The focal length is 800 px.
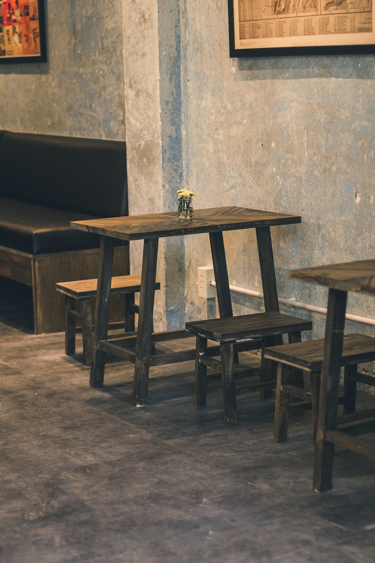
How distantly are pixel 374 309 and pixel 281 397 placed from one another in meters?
0.73

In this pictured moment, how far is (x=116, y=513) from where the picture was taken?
2.45 meters

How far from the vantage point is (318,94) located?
363 cm

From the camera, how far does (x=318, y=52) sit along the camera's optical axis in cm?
358

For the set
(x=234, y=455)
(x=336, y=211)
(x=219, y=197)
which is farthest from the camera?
(x=219, y=197)

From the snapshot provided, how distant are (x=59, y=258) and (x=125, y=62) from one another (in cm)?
120

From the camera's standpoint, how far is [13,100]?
267 inches

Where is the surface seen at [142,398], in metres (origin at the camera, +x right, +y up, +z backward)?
(-0.20, -0.51, -3.49)

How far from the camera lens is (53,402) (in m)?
3.54

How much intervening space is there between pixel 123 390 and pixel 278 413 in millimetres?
953

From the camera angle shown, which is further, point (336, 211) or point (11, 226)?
point (11, 226)

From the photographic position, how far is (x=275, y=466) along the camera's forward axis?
2781 mm

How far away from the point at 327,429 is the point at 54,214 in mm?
3160

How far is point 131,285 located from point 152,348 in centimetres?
35

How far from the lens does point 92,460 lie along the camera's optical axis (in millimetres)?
2881

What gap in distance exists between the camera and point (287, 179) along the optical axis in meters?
3.88

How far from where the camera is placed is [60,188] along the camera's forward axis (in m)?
5.63

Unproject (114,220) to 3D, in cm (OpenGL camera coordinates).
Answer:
(-33, 28, -363)

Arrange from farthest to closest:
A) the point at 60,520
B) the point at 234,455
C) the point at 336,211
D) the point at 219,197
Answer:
the point at 219,197 → the point at 336,211 → the point at 234,455 → the point at 60,520

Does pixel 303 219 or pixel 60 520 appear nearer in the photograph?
pixel 60 520

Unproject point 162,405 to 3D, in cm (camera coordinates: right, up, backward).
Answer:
(-11, -54, -348)

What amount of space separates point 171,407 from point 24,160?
10.7ft

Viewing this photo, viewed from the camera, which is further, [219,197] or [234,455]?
[219,197]
